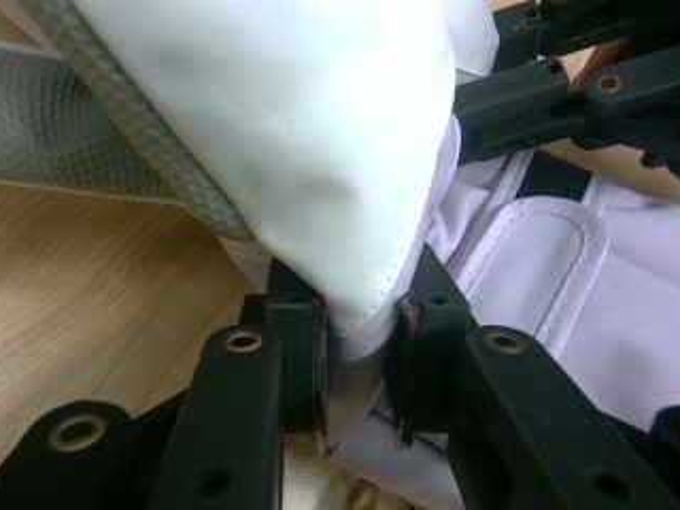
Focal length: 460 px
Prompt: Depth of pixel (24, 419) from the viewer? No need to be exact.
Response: I'd estimate 10cm.

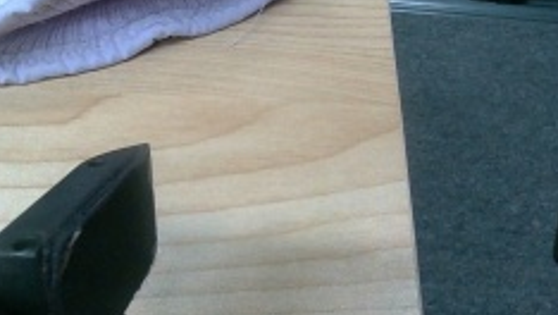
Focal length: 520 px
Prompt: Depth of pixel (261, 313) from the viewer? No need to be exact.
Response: I'd estimate 12cm.

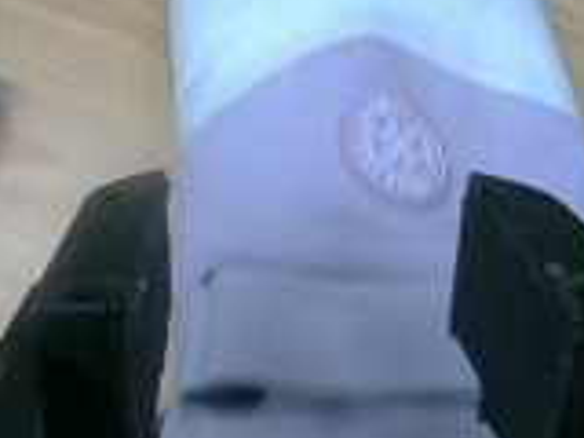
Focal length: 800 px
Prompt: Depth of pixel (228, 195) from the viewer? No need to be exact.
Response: I'd estimate 18cm.

